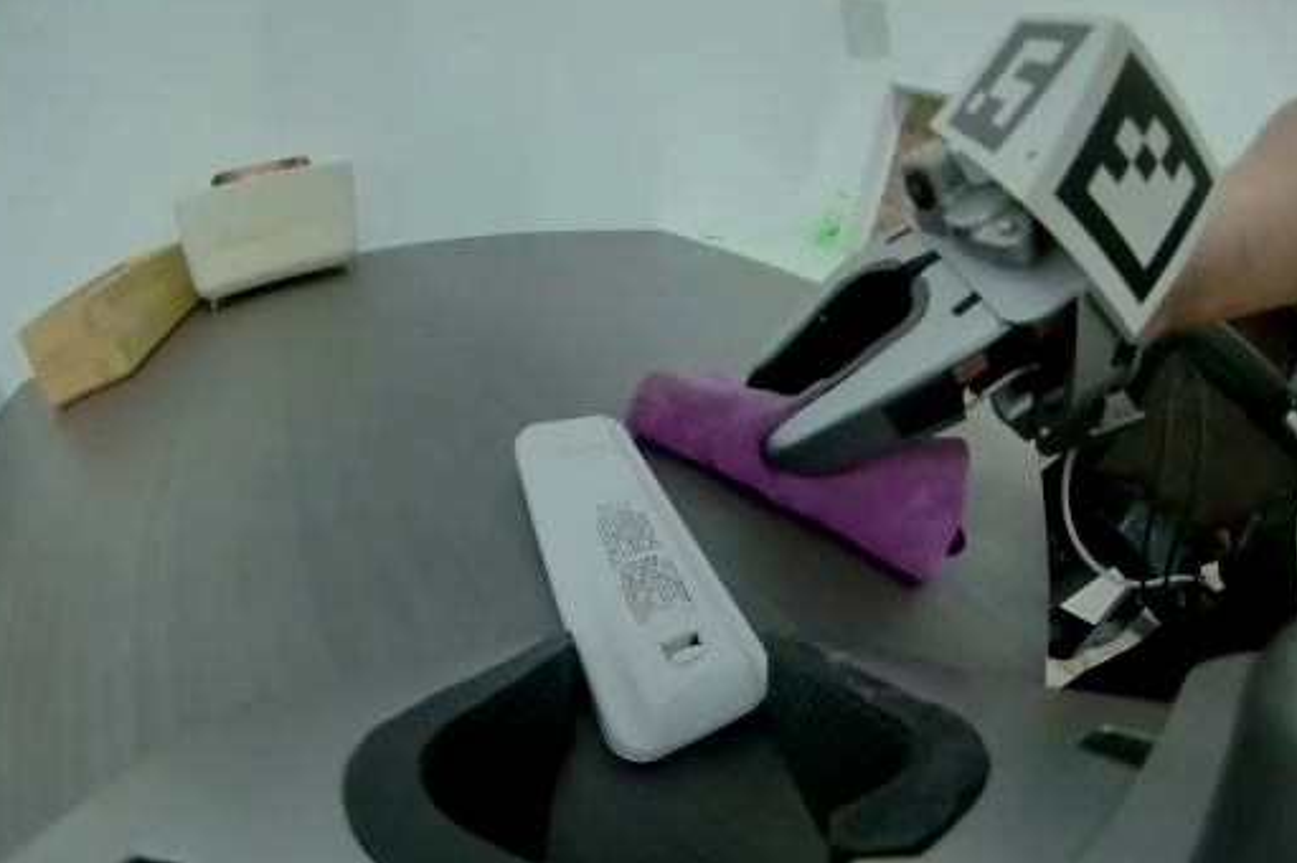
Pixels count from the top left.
Measure the straight-line distance from the purple cloth seen at <902, 501> to the white remote seen at <671, 656>. I need it in inches. No need to be exact. Reply in plain English. It's about 4 inches.
How far from the camera would you say the purple cloth is? I need it in inches. No need to be exact. Reply in plain English. The purple cloth sits about 5 inches away.
Find the depth of the white remote. I need it in inches. No need to be exact. Reply in plain English. It's 4 inches away.
